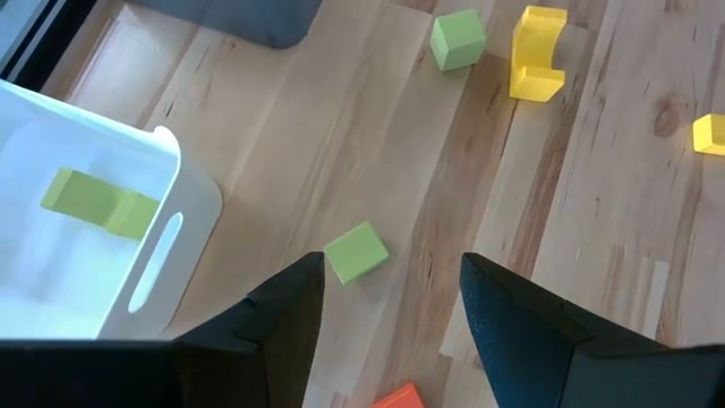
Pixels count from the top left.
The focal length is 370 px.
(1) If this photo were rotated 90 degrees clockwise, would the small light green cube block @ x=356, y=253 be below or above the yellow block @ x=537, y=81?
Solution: above
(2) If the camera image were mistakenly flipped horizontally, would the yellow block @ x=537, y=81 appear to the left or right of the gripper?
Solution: left
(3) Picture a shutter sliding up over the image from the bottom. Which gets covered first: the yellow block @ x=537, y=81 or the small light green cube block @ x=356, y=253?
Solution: the small light green cube block
